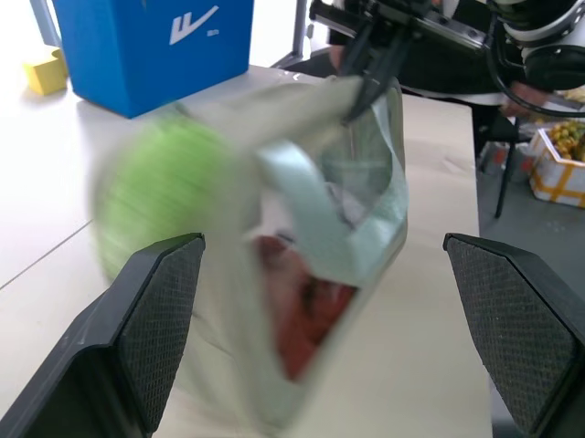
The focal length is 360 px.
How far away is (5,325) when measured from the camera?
26.2 cm

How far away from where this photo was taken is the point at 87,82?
21.47 inches

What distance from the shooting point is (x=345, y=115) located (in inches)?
8.53

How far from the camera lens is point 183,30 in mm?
558

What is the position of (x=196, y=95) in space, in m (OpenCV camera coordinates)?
(-0.172, -0.227, 0.638)

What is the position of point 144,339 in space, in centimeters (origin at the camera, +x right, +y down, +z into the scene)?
(-2.7, 2.2, 6.5)

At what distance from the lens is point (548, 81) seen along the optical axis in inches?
13.22

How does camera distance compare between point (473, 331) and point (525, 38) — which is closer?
point (473, 331)

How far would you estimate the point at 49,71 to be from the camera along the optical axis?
0.574 m

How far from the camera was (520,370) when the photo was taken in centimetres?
6.9

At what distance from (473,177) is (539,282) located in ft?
1.568

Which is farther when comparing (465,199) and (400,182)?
(465,199)

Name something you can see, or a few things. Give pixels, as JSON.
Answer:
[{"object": "green plush keychain", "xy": [160, 196]}]

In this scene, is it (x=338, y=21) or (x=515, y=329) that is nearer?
(x=515, y=329)

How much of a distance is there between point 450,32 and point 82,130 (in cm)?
48.0

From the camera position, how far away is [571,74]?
1.060ft
